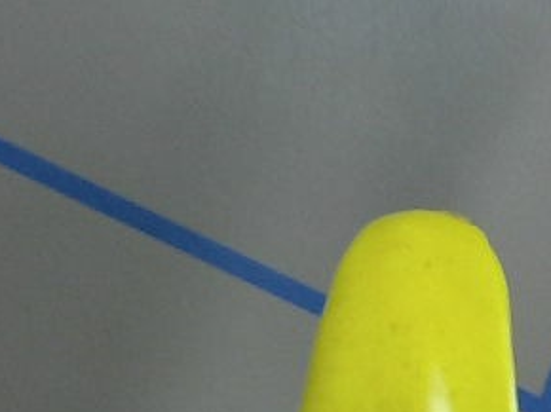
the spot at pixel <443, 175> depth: 37.8 centimeters
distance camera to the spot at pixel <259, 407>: 36.4 centimeters
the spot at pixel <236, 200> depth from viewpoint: 36.8 centimeters
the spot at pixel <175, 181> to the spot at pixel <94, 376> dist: 8.6 centimeters
